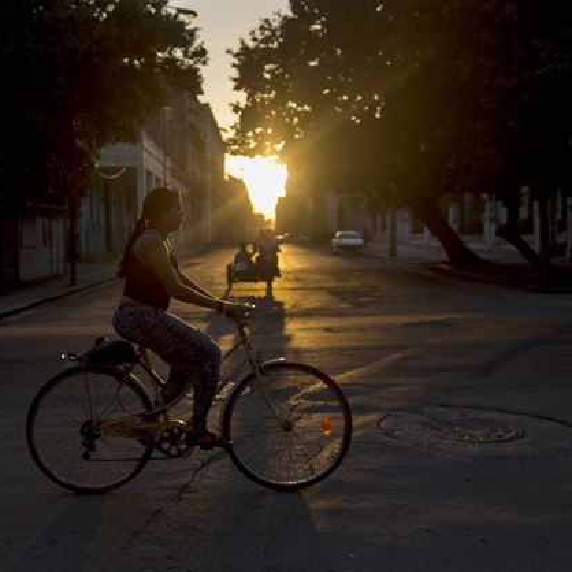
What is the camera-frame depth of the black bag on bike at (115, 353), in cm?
483.6
